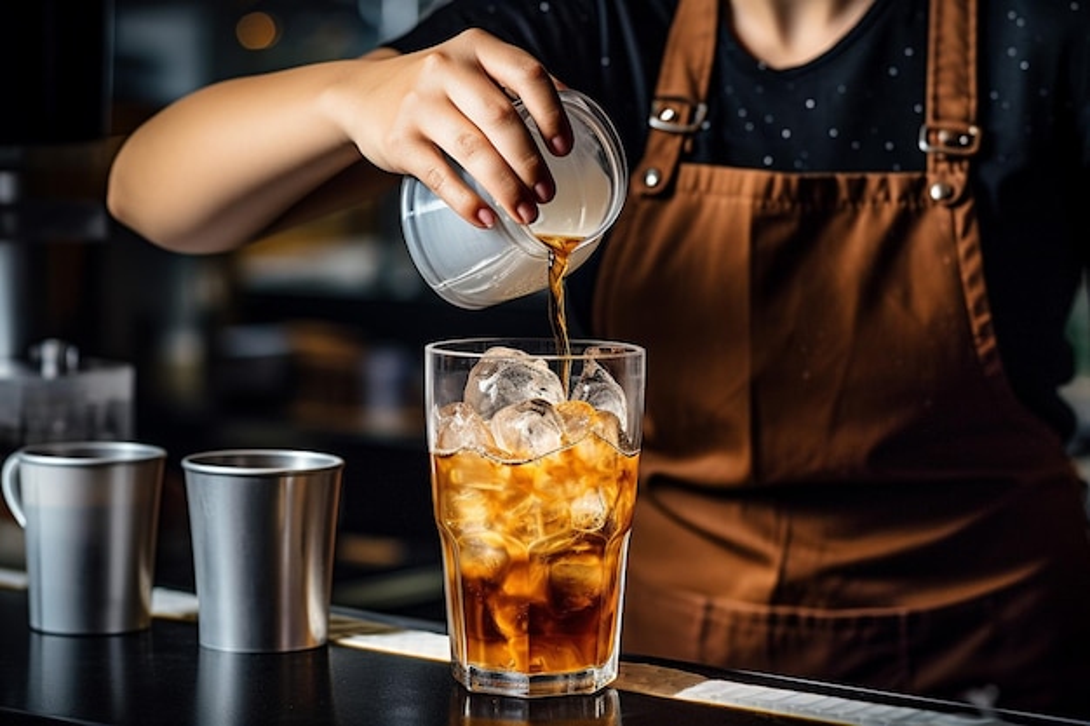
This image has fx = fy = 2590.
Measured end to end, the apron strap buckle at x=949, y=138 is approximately 0.03 m.
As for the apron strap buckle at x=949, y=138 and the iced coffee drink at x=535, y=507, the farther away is the apron strap buckle.
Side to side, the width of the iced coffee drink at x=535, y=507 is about 0.09 m.
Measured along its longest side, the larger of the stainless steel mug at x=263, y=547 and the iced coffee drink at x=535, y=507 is the iced coffee drink.
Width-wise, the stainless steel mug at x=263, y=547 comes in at 0.07 m.
